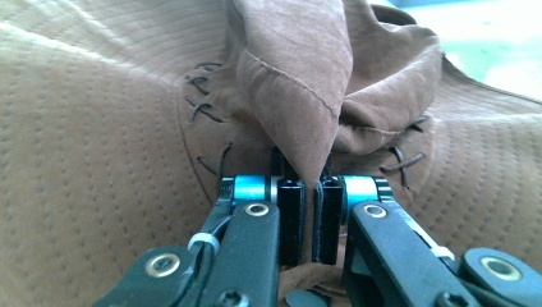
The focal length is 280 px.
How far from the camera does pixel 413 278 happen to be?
0.170 feet

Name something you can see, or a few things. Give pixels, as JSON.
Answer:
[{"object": "fabric", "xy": [301, 96]}]

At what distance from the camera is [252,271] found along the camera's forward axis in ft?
0.175

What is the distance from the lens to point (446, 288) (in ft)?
0.162

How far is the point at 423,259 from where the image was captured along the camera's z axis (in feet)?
0.186

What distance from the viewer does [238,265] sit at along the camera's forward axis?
0.055 meters

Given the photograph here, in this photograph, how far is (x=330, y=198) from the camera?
85 millimetres
